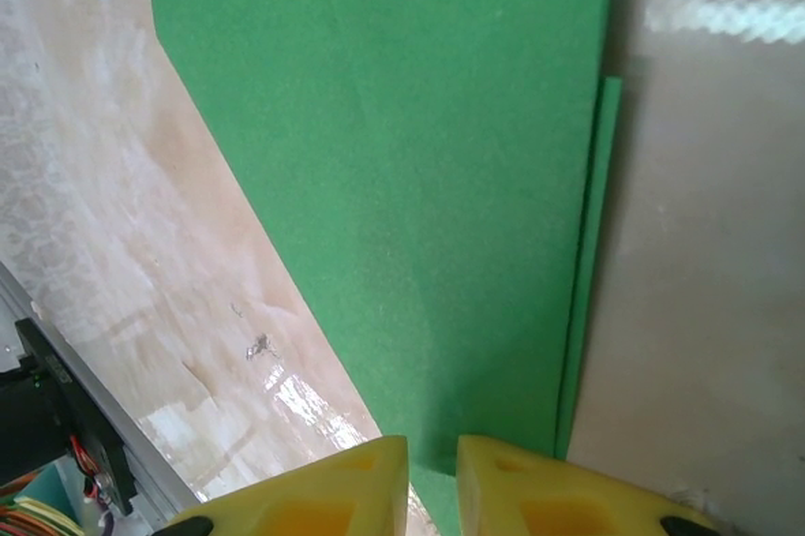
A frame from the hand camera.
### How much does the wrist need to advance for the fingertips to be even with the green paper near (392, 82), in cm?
Approx. 1 cm

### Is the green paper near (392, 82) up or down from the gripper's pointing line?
Up

